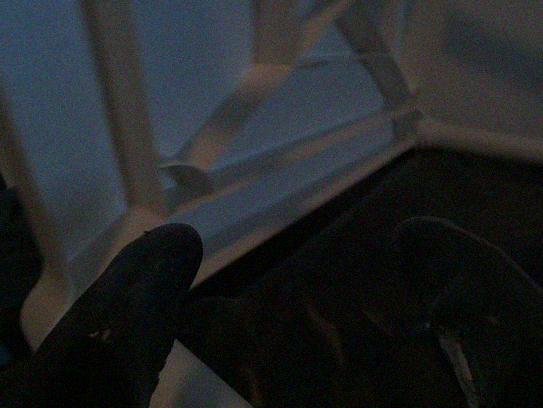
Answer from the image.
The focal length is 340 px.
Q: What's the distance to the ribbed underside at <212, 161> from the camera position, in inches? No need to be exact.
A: ~8 in
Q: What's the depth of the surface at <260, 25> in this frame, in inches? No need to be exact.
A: ~9 in
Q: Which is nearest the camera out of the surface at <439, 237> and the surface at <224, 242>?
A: the surface at <439, 237>
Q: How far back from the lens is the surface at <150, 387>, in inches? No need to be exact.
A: ~3 in
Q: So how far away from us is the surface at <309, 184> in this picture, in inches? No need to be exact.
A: ~13 in
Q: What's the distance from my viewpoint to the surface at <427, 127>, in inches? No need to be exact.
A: ~20 in
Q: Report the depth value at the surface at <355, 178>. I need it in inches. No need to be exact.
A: ~16 in
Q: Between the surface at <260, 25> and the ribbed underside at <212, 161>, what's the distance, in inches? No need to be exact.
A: ~4 in
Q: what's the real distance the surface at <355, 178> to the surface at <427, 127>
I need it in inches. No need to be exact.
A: ~7 in
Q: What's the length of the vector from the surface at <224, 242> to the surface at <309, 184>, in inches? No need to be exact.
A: ~5 in
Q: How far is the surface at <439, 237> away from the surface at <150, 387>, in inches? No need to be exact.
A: ~3 in
